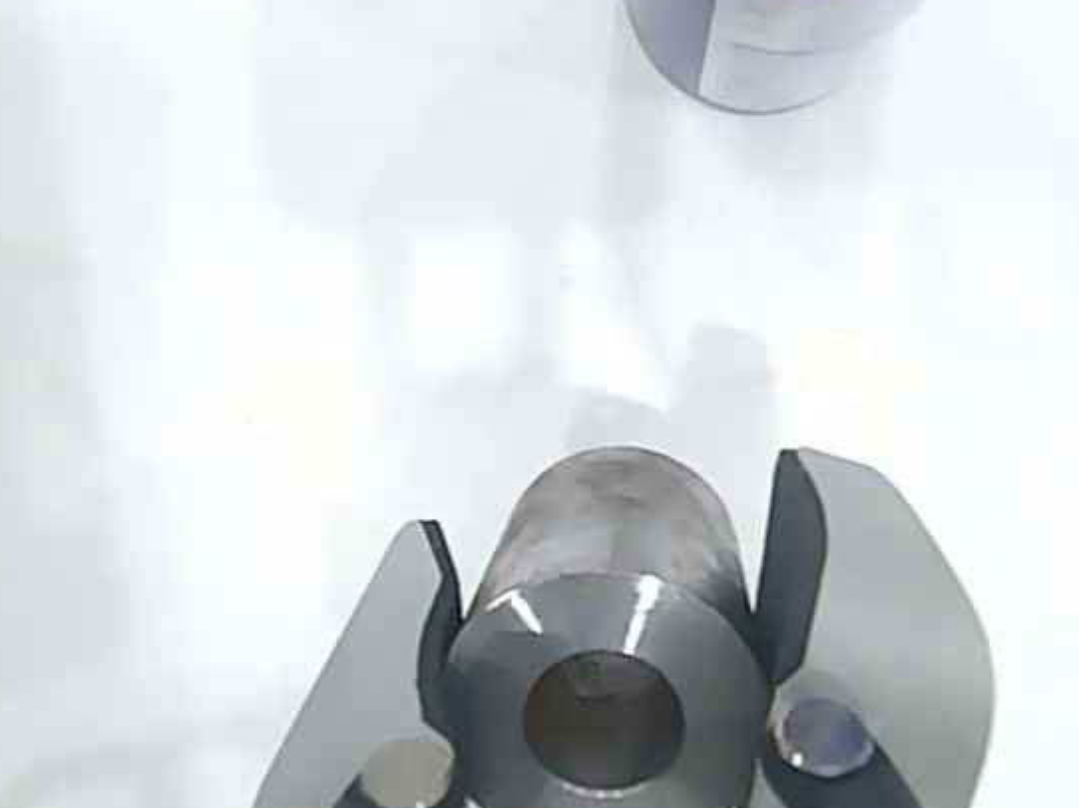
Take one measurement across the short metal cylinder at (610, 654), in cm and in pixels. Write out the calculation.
Actual span ≈ 3.2 cm
Edge pixels: (449, 687), (752, 625)
Span in pixels = sqrt((752 - 449)^2 + (687 - 625)^2) = 309 px
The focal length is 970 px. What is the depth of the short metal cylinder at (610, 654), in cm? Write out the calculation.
Depth = focal length * actual span / span in pixels = 970 * 3.2 / 309 = 10.0 cm
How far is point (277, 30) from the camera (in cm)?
15.8
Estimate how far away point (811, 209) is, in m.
0.161
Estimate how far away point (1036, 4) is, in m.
0.151
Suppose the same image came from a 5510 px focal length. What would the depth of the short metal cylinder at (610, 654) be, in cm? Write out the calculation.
Depth = focal length * actual span / span in pixels = 5510 * 3.2 / 309 = 57.1 cm
